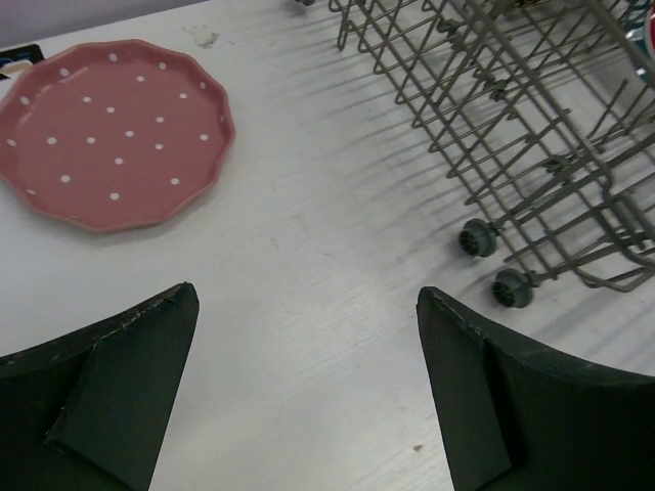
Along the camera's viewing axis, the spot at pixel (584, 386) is 5.5 cm out.
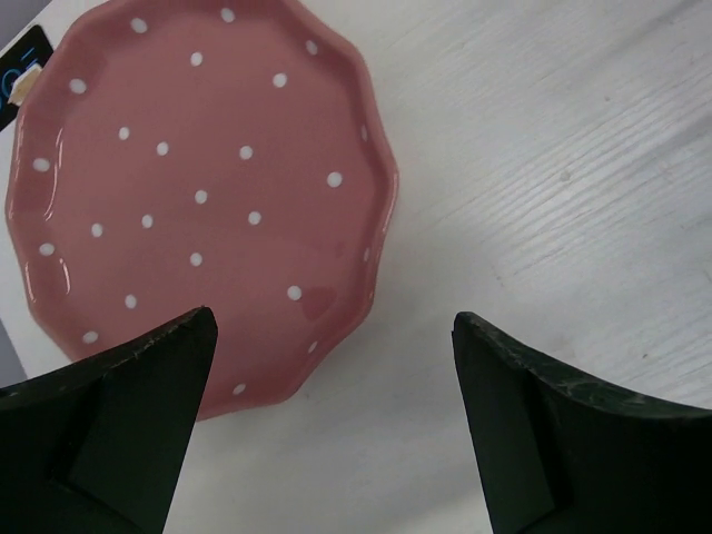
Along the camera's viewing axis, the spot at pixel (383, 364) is 18.9 cm out.
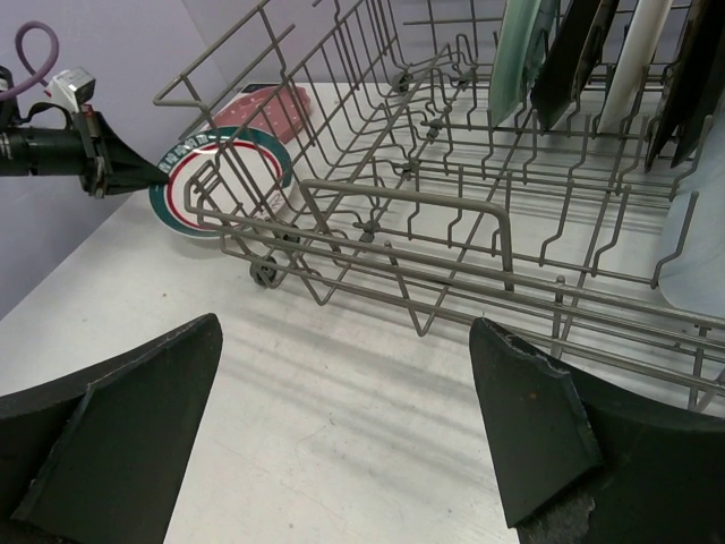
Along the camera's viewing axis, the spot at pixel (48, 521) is 7.1 cm out.
